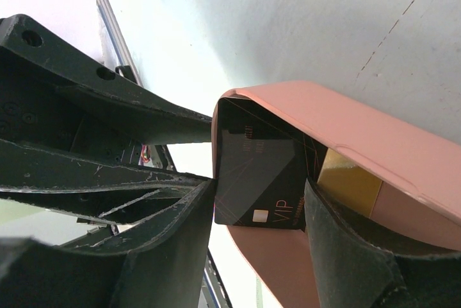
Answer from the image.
To help someone find the black VIP credit card at (257, 172), should I tell them to look right of the yellowish card at (349, 183) in the image?
no
Is the horizontal gap from the pink tray at (404, 154) to the right edge bigger than half the image width?
no
Which half of the picture (left or right) would you mask so that the yellowish card at (349, 183) disappears?
right
